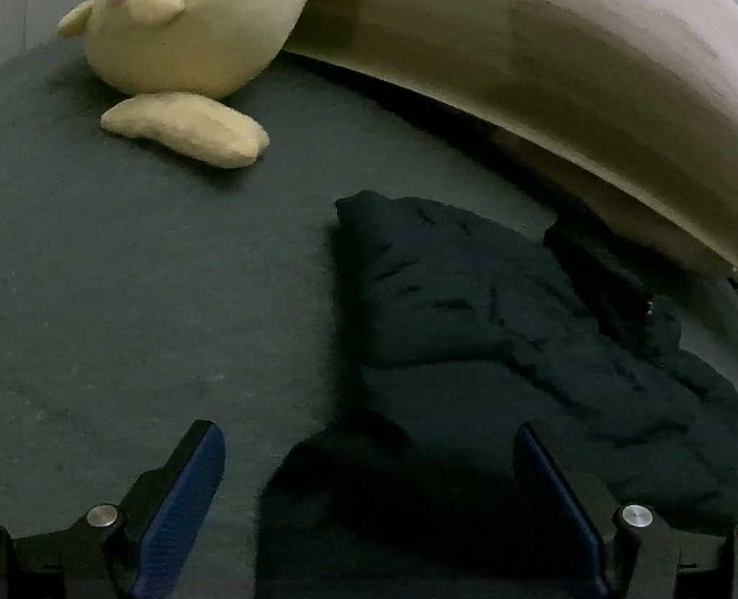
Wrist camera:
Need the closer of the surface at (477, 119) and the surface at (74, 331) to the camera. The surface at (74, 331).
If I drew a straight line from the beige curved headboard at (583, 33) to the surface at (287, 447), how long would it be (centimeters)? 45.7 centimetres.
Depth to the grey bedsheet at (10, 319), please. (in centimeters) 16.4 centimetres.
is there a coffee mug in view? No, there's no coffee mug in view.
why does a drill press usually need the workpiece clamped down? So the bit can't catch the workpiece and spin it around.
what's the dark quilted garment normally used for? keeping warm
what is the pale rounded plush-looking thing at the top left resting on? It's resting on the dark grey surface.
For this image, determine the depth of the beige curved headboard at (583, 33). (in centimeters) 35.3 centimetres.
